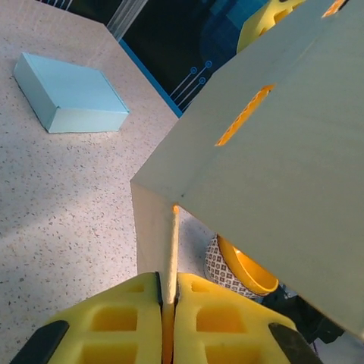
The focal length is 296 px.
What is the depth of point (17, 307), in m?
0.25
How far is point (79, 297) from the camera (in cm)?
29.5
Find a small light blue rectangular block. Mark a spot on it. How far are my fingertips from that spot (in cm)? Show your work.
Where the fingertips would meet: at (167, 290), depth ≈ 9.3 cm
Small light blue rectangular block: at (69, 95), depth ≈ 41.8 cm
Forward = object depth - fingertip depth = 41.8 - 9.3 = 32.5 cm
Right of the fingertips ≈ -13.5 cm
Down from the fingertips ≈ -15.7 cm
Straight-line distance = √(forward² + right² + down²) = √(32.5² + (-13.5)² + (-15.7)²) = 38.5 cm
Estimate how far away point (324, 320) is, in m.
0.39
